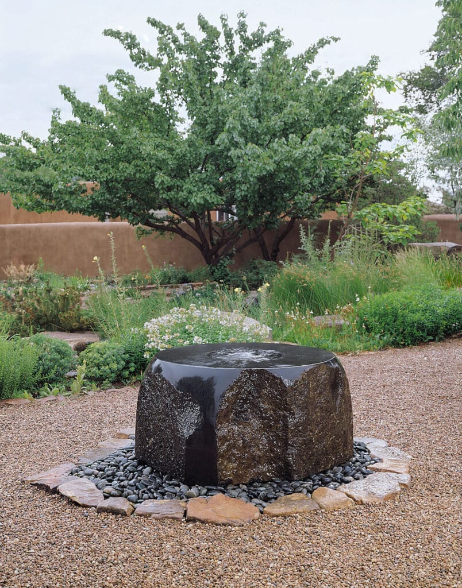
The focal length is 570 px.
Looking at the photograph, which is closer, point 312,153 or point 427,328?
point 427,328

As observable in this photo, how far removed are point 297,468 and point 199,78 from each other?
9638 mm

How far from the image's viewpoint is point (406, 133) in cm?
1166

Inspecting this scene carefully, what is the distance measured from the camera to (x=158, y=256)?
14.5m

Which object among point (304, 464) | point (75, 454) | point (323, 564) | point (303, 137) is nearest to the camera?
point (323, 564)

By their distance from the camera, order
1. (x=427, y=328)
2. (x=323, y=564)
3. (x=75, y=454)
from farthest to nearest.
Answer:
(x=427, y=328) → (x=75, y=454) → (x=323, y=564)

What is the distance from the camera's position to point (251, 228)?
11484mm

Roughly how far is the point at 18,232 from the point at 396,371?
11819mm

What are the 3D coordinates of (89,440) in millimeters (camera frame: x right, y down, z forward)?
(-965, 1000, 3857)

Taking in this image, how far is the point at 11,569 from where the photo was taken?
2.21 meters

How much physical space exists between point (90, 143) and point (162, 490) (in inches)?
345

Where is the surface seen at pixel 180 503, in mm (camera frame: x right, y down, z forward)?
(-249, 1028, 2771)

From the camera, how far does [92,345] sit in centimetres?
597

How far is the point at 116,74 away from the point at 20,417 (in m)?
8.60

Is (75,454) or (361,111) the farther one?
(361,111)

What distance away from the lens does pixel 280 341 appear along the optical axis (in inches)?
278

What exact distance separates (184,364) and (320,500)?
3.22ft

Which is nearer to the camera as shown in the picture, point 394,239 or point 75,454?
point 75,454

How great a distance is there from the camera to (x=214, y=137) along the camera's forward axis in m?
10.6

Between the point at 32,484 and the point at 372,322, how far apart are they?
17.2ft

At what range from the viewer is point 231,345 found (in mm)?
3746

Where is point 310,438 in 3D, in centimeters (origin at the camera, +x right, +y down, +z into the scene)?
(42, 77, 300)

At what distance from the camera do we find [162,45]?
11.0 m
